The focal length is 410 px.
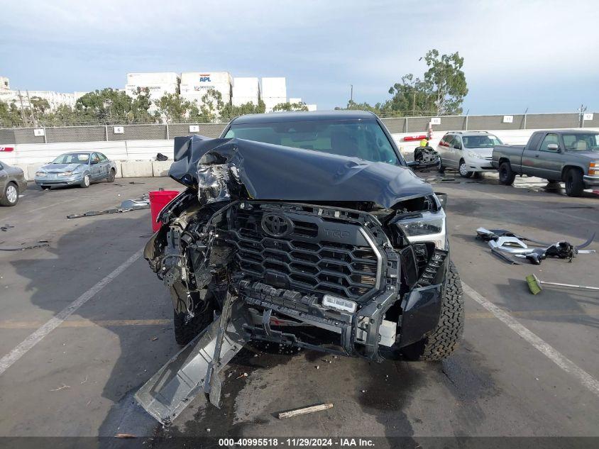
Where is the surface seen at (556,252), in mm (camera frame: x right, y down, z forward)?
(3748, 413, 5942)

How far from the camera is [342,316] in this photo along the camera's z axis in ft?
8.00

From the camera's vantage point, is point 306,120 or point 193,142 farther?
point 306,120

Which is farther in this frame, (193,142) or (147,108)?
(147,108)

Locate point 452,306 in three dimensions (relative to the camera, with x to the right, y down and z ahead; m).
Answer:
(1.17, 0.63, 3.12)

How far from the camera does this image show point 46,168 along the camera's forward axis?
15.6 metres

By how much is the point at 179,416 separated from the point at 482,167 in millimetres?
14787

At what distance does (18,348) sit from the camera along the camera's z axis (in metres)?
3.80

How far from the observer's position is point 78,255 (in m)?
6.75

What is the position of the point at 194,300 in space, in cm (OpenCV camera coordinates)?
(-80, 58, 312)

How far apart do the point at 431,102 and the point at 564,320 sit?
147ft

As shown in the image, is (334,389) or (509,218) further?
(509,218)

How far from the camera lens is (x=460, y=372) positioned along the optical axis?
3.23 metres

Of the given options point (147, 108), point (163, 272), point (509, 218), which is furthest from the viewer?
point (147, 108)

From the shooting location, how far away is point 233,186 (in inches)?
110

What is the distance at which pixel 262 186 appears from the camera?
2584mm

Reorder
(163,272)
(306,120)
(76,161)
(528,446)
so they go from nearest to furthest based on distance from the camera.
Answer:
(528,446) → (163,272) → (306,120) → (76,161)

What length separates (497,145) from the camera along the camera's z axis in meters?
14.8

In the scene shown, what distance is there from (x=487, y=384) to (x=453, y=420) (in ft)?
1.87

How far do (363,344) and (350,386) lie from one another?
2.68ft

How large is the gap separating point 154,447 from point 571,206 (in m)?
10.6

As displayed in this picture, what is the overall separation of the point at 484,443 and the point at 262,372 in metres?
1.63

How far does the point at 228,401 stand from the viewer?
2924 millimetres
